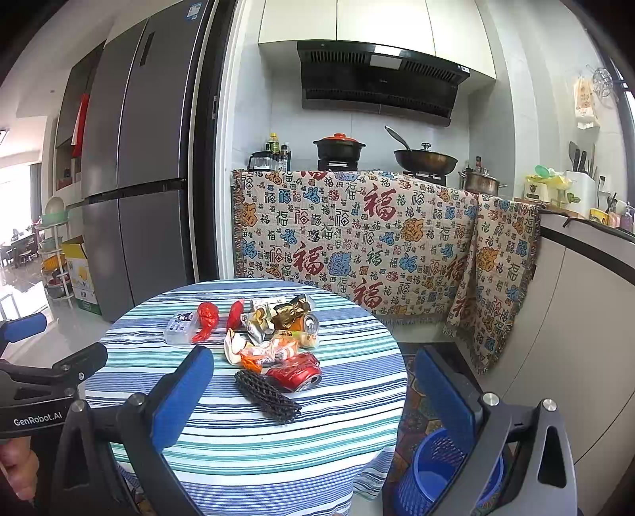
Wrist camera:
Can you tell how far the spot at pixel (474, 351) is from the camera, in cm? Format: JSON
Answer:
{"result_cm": 79.2}
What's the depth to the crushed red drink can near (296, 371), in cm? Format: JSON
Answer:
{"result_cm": 33.4}
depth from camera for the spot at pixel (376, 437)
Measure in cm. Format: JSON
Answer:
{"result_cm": 28.1}
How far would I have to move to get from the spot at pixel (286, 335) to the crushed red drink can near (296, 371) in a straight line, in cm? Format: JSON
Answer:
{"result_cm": 13.5}
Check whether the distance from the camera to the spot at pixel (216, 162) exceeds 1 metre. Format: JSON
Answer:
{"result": false}
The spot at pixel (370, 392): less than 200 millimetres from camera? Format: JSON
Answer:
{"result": false}
